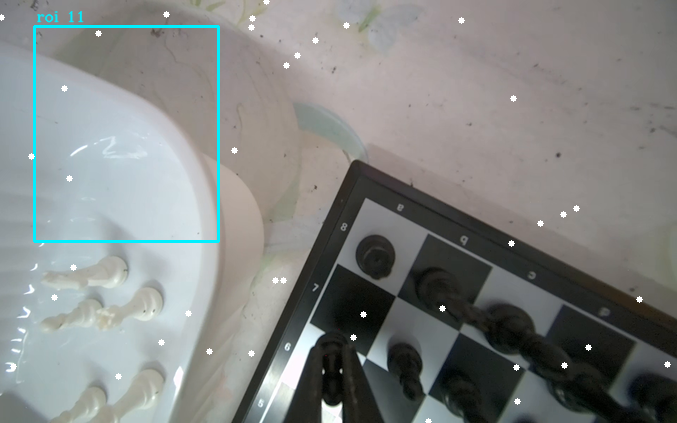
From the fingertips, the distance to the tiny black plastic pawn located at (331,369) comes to 0.9 cm.
